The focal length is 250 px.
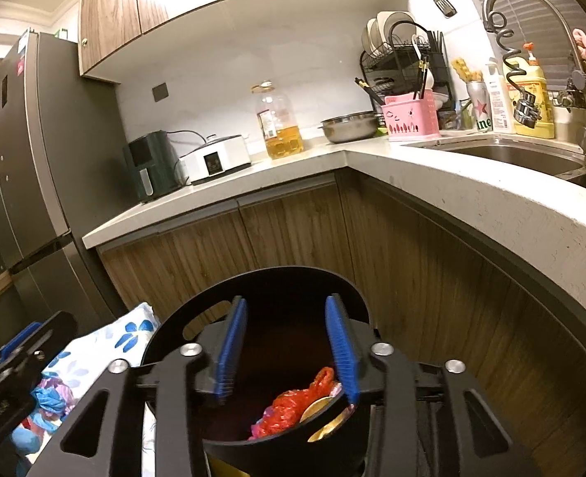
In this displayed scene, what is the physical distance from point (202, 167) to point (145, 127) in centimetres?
58.6

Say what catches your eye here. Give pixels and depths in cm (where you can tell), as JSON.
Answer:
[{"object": "fridge", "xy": [21, 163]}, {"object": "red plastic bag", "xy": [289, 408], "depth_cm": 31.4}, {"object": "L-shaped counter", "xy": [475, 193], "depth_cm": 17.7}, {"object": "gold-lined cup", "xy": [315, 409]}]

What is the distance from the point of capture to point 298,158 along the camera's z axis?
0.734 meters

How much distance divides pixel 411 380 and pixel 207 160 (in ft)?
3.119

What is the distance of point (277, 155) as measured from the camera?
991 mm

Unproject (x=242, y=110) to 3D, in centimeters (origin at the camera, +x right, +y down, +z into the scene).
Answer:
(-24.5, -62.3, 109.6)

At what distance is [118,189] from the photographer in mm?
986

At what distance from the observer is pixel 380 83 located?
98.3cm

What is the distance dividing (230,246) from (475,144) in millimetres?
784

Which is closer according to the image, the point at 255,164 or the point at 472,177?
the point at 472,177

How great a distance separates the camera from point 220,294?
0.308m

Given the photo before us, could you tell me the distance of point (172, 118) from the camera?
108.0cm

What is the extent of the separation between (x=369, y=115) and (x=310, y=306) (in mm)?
898

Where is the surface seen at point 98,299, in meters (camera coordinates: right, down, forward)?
(-0.731, 0.227, 0.715)

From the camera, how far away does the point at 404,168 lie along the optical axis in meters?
0.316

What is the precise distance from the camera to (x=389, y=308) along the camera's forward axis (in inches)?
26.13

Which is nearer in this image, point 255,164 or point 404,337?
point 404,337

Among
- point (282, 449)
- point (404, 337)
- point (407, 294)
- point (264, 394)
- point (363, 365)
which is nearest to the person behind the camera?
point (363, 365)
